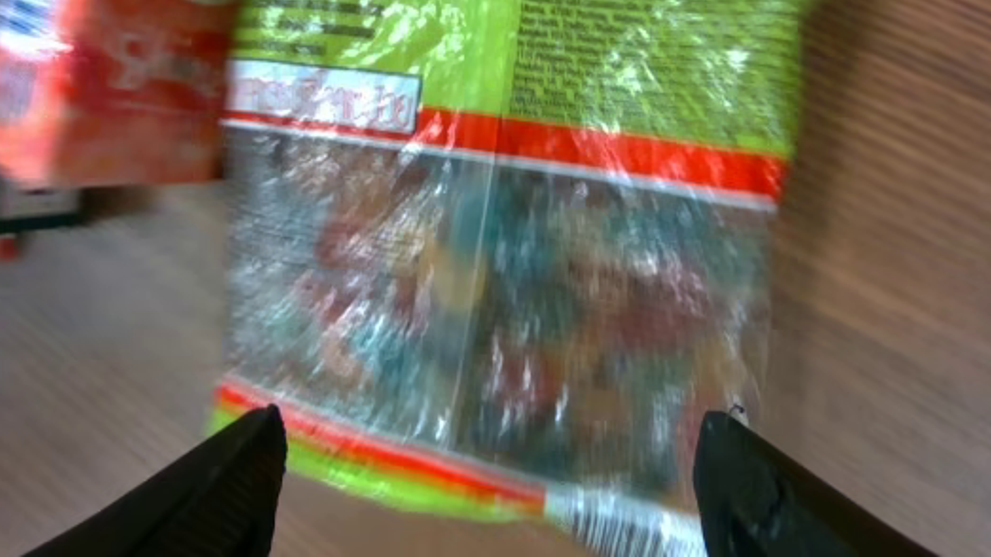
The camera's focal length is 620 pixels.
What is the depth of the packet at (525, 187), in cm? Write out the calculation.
Real size ≈ 12.3 cm
Edge pixels: (229, 153), (771, 216)
Size in pixels = sqrt((771 - 229)^2 + (216 - 153)^2) = 546 px
Depth = focal length * real size / size in pixels = 620 * 12.3 / 546 = 14.0 cm
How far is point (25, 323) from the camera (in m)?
0.209
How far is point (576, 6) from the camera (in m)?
0.123
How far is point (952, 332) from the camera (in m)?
0.127
